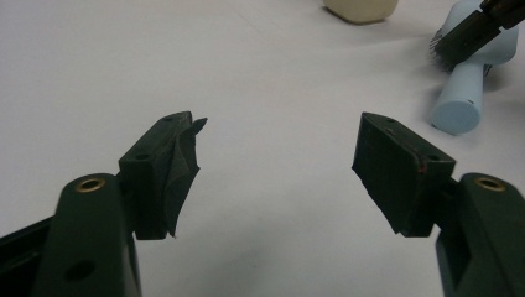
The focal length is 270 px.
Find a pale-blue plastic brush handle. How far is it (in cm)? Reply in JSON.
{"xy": [458, 108], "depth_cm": 19.7}
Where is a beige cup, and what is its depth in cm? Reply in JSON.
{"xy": [359, 11], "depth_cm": 33.3}
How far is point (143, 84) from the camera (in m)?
0.217
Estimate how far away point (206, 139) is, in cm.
18.2
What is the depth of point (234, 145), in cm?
18.0
